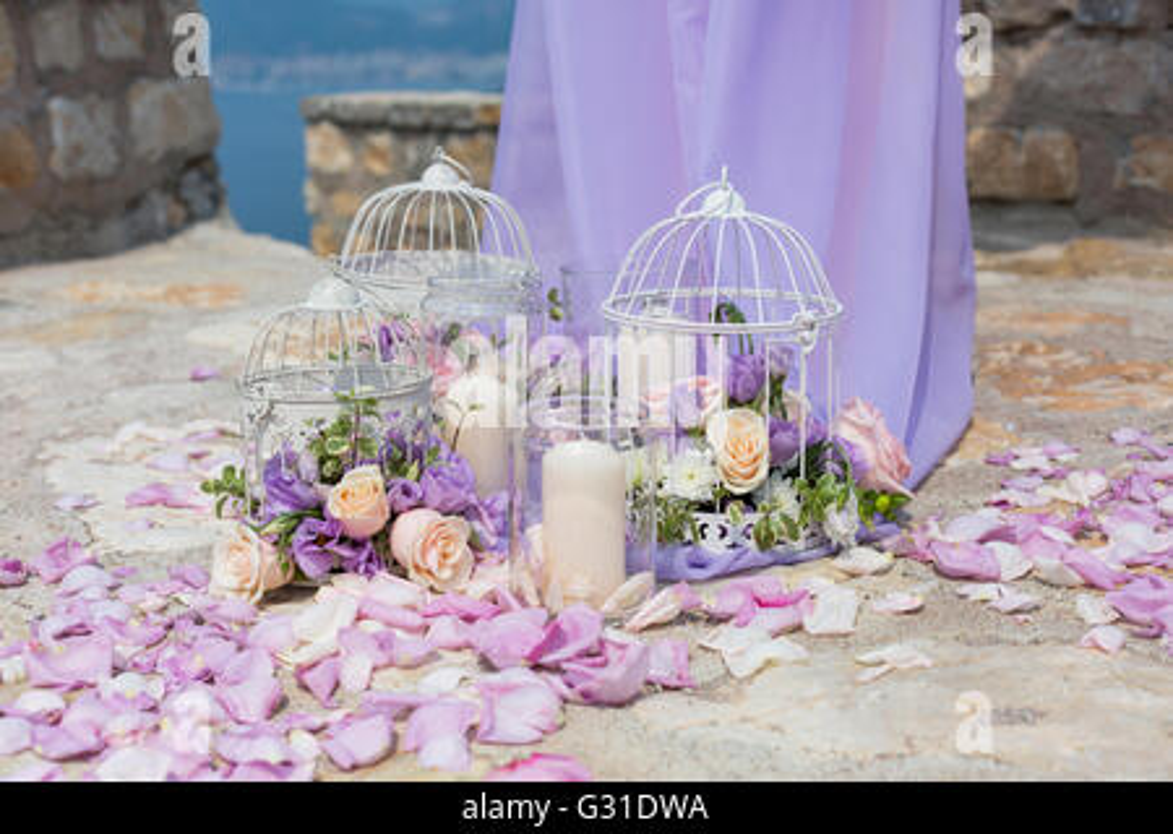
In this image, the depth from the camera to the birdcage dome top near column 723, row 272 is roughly 2.0 m.
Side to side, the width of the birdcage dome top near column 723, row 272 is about 0.2 m.
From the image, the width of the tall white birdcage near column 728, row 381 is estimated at 0.2 m.
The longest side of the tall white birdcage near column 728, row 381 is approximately 0.4 m.
